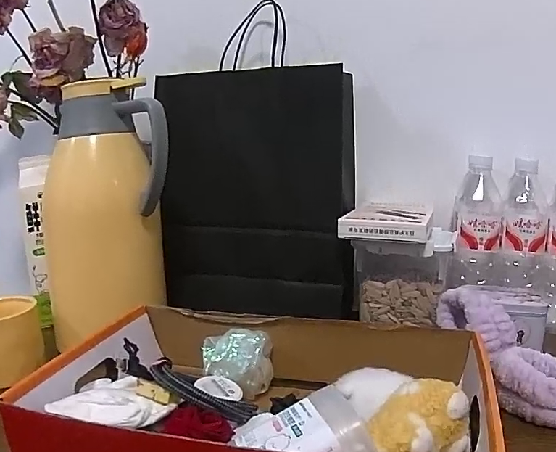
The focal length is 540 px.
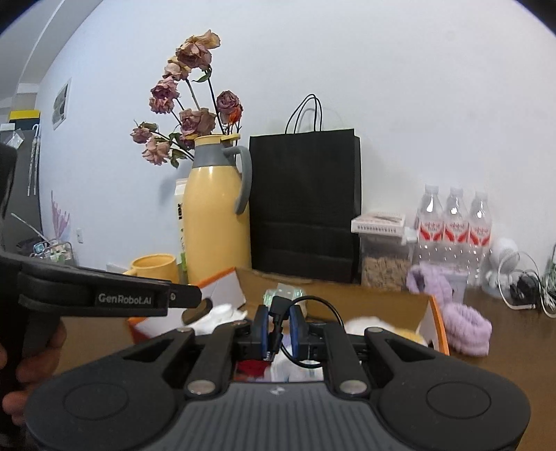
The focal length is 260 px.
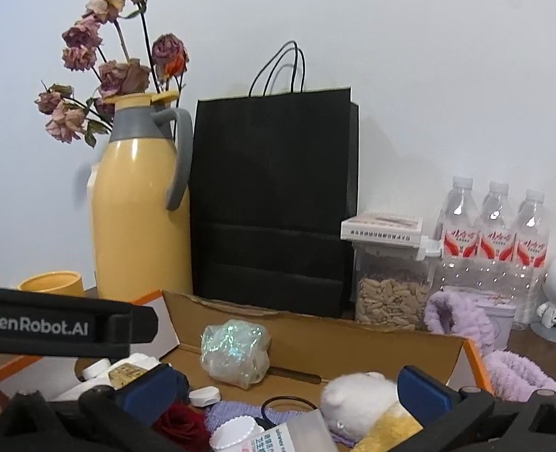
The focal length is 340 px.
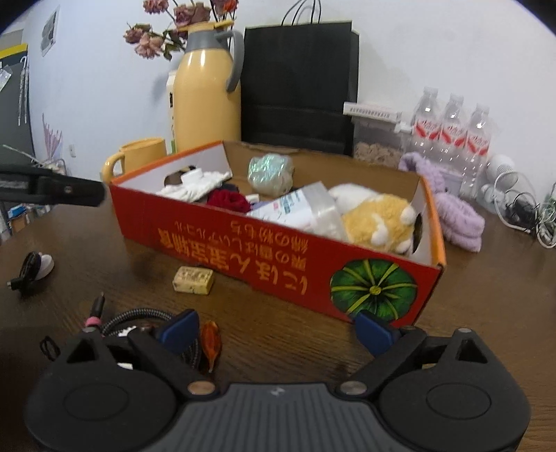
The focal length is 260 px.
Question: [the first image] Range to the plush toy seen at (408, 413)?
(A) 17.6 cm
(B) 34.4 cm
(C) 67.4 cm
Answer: (B)

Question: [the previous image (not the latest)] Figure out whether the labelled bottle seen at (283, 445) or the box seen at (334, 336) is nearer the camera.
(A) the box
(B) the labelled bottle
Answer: (B)

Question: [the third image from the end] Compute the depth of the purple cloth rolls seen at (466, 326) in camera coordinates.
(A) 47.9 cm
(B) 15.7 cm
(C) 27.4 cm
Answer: (C)

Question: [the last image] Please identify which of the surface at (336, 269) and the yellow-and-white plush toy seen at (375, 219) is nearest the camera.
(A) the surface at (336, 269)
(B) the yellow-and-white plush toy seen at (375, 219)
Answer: (A)

